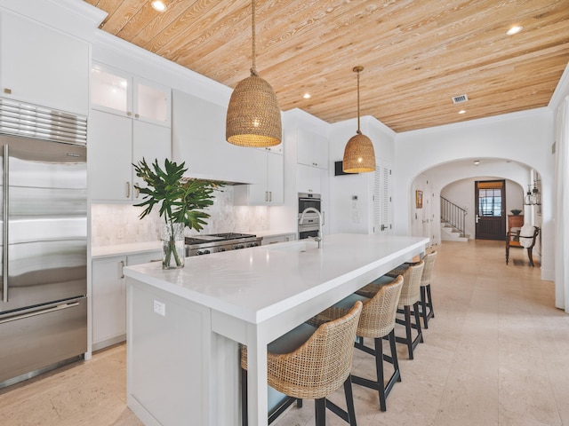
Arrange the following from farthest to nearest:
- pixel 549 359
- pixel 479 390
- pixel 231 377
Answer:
1. pixel 549 359
2. pixel 479 390
3. pixel 231 377

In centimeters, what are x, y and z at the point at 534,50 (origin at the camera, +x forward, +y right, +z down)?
(298, 260, -169)

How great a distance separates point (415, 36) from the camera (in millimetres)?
2746

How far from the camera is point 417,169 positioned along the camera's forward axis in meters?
5.82

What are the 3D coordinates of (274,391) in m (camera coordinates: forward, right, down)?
(1.72, -0.06, 1.07)

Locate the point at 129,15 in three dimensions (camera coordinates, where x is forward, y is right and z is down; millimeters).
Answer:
(2453, -1325, -1689)

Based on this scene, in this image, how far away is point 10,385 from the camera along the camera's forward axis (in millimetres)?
2133

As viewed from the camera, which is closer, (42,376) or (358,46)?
(42,376)

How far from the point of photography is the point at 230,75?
11.7ft

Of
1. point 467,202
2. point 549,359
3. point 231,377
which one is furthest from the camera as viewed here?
point 467,202

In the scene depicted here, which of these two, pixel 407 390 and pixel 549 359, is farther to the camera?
pixel 549 359

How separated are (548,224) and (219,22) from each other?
5.67m

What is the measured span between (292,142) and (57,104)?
3.20 meters

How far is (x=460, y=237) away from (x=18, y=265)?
12520mm

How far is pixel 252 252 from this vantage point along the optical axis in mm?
2412

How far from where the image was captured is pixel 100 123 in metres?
2.74

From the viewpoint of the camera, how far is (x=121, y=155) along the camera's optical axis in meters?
2.88

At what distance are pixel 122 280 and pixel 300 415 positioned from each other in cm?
199

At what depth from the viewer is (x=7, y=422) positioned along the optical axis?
69.6 inches

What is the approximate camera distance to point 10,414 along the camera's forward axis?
1.85 meters

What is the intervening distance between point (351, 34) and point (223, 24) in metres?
1.17

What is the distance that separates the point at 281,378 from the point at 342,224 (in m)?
4.28

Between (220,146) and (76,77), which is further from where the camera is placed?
(220,146)
